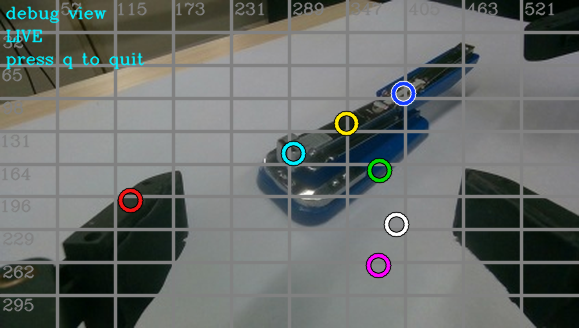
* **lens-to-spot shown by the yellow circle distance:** 18.8 centimeters
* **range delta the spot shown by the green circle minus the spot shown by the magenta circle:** 3.9 centimeters
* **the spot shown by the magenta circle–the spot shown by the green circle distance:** 6.3 centimeters
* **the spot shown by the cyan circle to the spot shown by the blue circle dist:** 10.8 centimeters
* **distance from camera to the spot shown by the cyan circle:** 15.8 centimeters
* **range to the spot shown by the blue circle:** 21.5 centimeters
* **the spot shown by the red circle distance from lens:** 7.4 centimeters
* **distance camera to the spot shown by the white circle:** 17.0 centimeters
